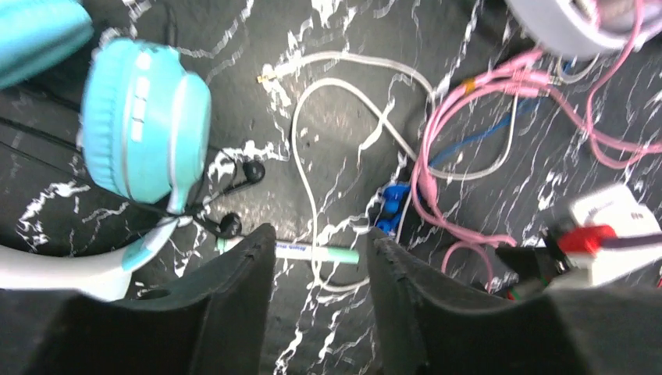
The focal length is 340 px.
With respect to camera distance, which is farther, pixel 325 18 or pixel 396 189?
pixel 396 189

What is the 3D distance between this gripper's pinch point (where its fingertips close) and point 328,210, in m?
0.144

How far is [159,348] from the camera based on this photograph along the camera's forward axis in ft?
0.174

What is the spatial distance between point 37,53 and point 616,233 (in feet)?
1.008

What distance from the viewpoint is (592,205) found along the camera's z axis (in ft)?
0.589

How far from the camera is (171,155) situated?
17.5 centimetres

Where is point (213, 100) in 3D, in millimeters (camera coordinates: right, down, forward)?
(-80, -65, 242)

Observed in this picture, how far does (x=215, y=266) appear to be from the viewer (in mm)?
96

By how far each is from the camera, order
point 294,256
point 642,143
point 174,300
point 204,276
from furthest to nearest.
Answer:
1. point 642,143
2. point 294,256
3. point 204,276
4. point 174,300

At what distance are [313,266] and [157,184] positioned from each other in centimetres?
15.9

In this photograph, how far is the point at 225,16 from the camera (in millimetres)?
230

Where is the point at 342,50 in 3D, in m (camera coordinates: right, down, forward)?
(0.013, -0.108, 0.260)

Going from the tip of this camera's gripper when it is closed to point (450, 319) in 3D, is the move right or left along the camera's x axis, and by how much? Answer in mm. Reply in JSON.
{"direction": "right", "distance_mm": 22}

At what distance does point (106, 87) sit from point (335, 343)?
0.953 ft

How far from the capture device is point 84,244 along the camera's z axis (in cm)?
24.1

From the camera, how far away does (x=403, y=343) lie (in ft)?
0.262

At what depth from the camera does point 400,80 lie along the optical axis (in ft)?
0.921

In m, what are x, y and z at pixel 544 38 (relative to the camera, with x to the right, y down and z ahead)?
(0.167, -0.116, 0.254)

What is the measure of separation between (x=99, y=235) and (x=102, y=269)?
0.033 meters

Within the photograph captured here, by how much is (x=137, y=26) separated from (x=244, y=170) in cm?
11.7

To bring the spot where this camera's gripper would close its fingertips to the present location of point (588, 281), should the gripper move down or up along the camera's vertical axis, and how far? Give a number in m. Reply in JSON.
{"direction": "down", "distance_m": 0.034}

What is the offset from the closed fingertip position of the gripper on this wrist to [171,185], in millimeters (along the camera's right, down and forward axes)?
(-85, -21, 42)

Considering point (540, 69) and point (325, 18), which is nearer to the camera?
point (325, 18)

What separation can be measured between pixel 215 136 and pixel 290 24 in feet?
0.322

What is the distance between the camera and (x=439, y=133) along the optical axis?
30.6 centimetres

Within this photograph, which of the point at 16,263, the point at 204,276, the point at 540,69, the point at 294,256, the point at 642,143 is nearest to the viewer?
the point at 204,276

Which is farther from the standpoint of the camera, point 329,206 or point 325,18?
point 329,206
